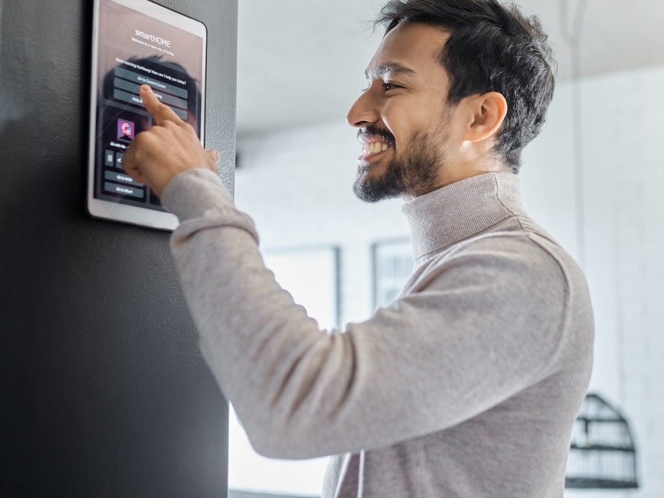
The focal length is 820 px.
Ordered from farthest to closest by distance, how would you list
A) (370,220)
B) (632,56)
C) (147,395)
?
(370,220), (632,56), (147,395)

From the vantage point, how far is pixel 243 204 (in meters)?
5.52

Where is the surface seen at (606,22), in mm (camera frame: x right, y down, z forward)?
(1160, -957, 3404)

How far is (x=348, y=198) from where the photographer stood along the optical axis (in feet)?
15.8

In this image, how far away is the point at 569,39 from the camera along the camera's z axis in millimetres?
3602

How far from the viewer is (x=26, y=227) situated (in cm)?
83

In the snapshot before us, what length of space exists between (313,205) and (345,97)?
0.80 m

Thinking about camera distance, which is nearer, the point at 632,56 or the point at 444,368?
the point at 444,368

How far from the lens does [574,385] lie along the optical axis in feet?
2.94

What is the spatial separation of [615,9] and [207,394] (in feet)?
9.28

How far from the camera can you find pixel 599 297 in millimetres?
3941

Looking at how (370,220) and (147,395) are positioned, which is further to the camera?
(370,220)

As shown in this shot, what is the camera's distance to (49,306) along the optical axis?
0.84m

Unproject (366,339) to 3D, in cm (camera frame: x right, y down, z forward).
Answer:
(3, 8, 76)

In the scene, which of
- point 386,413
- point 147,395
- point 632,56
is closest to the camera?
point 386,413

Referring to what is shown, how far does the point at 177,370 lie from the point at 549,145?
3.51 metres

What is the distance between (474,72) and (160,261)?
0.51 metres

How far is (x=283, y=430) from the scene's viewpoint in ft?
2.40

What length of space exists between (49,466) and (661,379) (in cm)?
342

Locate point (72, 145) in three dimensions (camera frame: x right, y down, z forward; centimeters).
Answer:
(-27, -11, 87)

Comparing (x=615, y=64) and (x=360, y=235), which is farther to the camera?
(x=360, y=235)

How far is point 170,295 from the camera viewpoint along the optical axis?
0.99m

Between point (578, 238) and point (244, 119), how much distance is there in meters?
2.13
